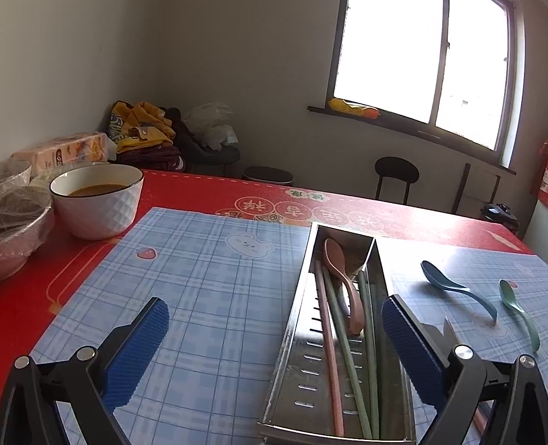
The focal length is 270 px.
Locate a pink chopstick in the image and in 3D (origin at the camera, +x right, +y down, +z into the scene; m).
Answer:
[329,349], at (0.049, 0.112, 0.212)

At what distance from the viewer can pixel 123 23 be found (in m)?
0.66

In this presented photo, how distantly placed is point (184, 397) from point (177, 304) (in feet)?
0.34

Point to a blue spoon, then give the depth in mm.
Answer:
(458, 289), 294 mm

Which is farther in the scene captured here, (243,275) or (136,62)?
(136,62)

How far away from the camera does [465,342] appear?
22.2 cm

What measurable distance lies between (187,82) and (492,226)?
1413 mm

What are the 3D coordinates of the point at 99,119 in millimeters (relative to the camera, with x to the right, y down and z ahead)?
(-613, -362, 730)

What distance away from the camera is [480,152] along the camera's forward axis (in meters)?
1.36

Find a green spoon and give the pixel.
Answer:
(521, 314)

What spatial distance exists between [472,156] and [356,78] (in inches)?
34.29

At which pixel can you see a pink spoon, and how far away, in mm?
[344, 280], 281 mm

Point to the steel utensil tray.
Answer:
(306, 310)

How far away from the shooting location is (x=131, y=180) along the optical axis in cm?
36.6

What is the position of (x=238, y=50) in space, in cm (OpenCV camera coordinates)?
(-16.9, -83.3, 107.8)

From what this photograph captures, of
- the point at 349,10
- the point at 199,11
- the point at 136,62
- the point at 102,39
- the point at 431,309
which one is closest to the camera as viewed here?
the point at 431,309

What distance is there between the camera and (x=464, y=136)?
135.0 cm

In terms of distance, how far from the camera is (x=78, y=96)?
1.906 feet

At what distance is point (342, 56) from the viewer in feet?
3.96

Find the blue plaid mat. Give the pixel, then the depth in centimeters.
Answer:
[198, 280], 27.8 centimeters

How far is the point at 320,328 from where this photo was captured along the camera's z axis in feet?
0.78

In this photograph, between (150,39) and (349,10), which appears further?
(349,10)

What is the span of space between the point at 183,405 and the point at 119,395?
0.12m
